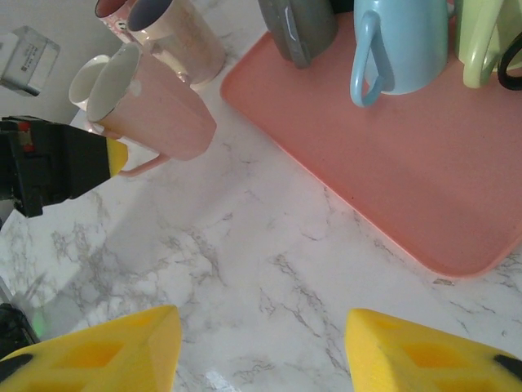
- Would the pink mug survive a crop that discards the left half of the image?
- no
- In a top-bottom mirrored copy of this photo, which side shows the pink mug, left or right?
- left
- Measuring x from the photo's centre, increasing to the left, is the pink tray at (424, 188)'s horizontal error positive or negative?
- negative
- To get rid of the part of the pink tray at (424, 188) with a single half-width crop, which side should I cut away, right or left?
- right
